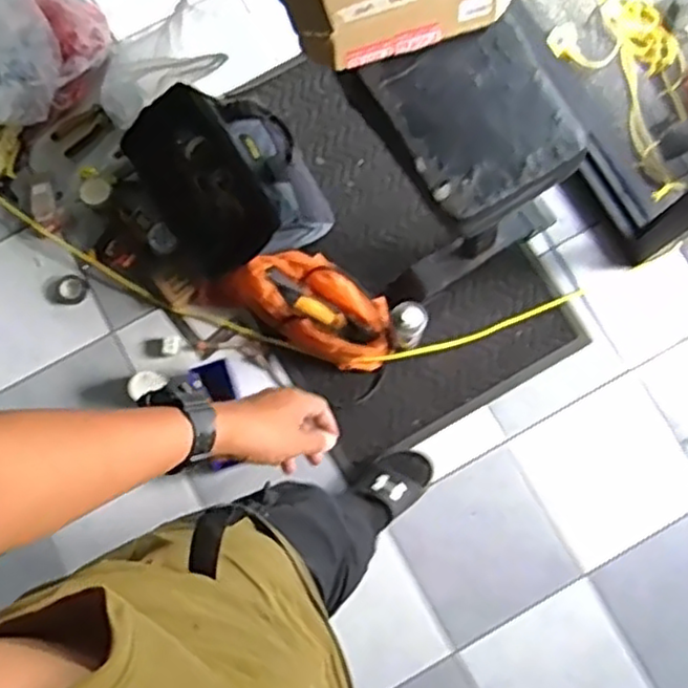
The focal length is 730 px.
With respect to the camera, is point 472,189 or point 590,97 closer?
point 472,189

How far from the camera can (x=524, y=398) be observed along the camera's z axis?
1504mm

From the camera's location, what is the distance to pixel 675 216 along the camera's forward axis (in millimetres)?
1325

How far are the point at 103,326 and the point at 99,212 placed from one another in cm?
25.5

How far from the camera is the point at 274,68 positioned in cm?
167.8

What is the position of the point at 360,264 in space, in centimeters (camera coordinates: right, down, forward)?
(3.6, -17.3, 159.3)

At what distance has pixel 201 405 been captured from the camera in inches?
22.62

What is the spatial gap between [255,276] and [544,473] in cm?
70.6

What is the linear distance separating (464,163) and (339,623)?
0.891 meters

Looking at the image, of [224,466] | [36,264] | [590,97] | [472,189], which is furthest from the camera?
[590,97]

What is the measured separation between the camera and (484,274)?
1.536 m

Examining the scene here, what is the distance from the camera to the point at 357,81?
117.3 cm

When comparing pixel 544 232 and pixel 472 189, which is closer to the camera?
pixel 472 189

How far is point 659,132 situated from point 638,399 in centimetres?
69.0

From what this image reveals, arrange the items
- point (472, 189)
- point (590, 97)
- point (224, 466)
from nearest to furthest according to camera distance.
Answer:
1. point (472, 189)
2. point (224, 466)
3. point (590, 97)

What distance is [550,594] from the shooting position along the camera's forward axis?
4.732 feet

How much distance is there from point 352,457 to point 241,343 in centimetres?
33.1

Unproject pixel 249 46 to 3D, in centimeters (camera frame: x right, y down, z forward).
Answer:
(-22.4, -70.1, 172.0)

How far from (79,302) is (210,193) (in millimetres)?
362

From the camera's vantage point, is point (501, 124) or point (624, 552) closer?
point (501, 124)

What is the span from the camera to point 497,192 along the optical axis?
3.608ft

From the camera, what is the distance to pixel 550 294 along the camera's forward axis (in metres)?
1.530

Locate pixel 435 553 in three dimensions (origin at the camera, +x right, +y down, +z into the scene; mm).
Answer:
(183, 418, 1456)
